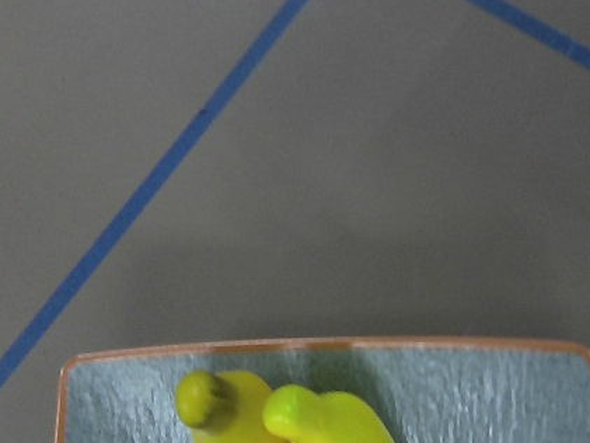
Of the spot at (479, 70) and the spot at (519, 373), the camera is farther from the spot at (479, 70).
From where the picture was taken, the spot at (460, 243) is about 0.32 m away.
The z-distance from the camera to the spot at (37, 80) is 0.38 m.
